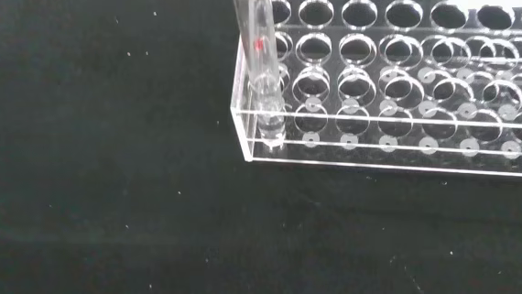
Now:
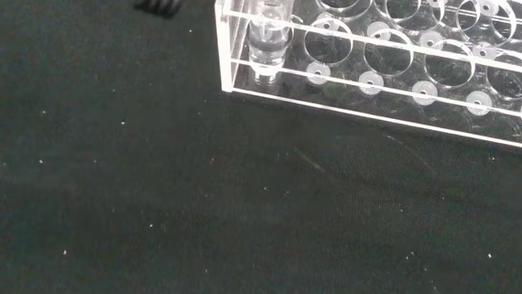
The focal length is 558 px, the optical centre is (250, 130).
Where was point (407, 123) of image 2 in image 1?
[378, 165]
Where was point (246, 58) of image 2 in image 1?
[259, 137]
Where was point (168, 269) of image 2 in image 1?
[223, 290]
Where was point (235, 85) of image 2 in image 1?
[254, 156]
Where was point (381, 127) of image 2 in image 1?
[360, 171]
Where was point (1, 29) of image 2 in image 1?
[89, 140]
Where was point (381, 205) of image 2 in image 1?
[367, 226]
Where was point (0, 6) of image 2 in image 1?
[87, 125]
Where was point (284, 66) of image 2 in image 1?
[285, 139]
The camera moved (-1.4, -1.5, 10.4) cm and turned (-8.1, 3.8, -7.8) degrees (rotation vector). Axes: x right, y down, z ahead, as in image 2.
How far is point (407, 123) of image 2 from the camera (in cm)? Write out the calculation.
In image 1: (378, 165)
Lens distortion: small
Corrected for the turn = (378, 165) rotated by (8.1, -3.8, 7.8) degrees = (339, 101)
Parallax in x = 339 − 407 = -68 px
Pixels from centre = 339 − 250 = 89 px
Depth = (focal length × move right − pixels from centre × move ahead) / parallax = (558 × (-1.4) − 89 × 10.4) / (-68) = (-781.2 − 925.6) / (-68) = -1706.8 / (-68) = 25.1 cm
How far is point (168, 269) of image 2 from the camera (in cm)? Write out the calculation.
In image 1: (223, 290)
Lens distortion: small
Corrected for the turn = (223, 290) rotated by (8.1, -3.8, 7.8) degrees = (171, 201)
Parallax in y = 201 − 269 = -68 px
Pixels from centre = 201 − 130 = 71 px
Depth = (focal length × move down − pixels from centre × move ahead) / parallax = (558 × (-1.5) − 71 × 10.4) / (-68) = (-837 − 738.4) / (-68) = -1575.4 / (-68) = 23.2 cm
